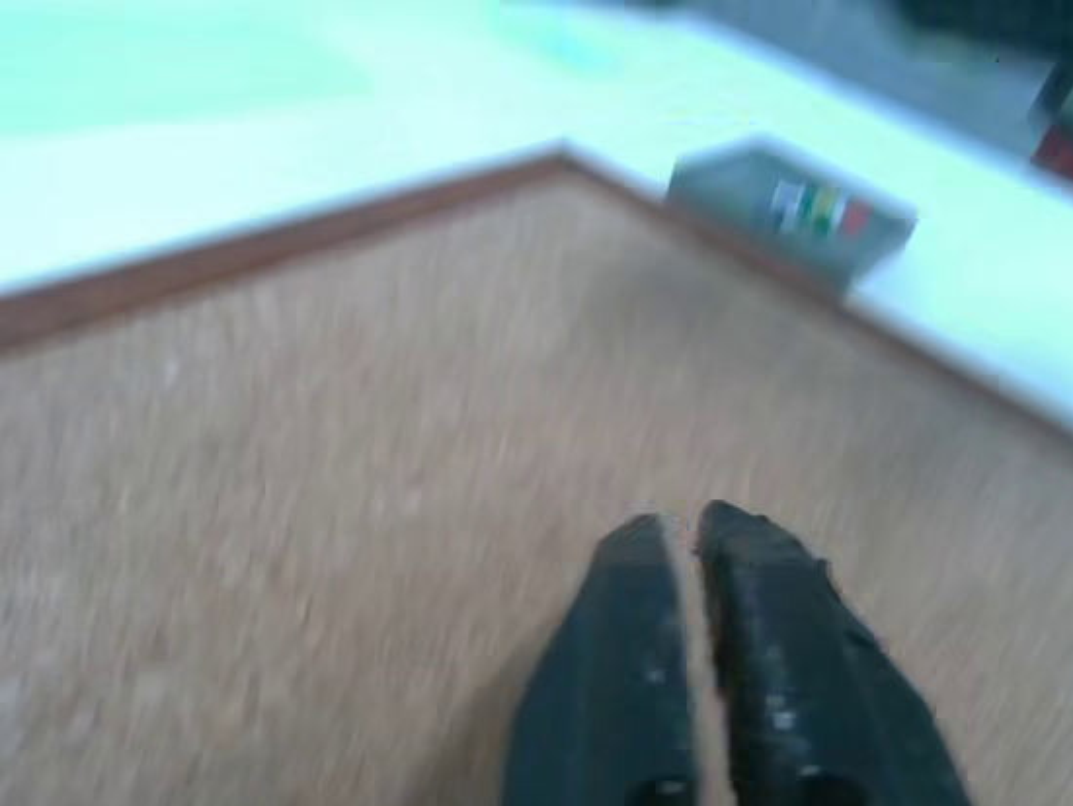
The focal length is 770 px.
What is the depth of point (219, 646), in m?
0.119
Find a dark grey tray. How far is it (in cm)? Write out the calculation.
Pixel: (752, 190)
Edge pixels: (691, 158), (887, 256)
Size in pixels = √((887 − 691)² + (256 − 158)²) = 219 px
Physical size ≈ 9.6 cm
Depth = focal length × physical size ÷ size in pixels = 770 × 9.6 ÷ 219 = 33.8 cm
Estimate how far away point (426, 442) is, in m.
0.165
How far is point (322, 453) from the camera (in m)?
0.154
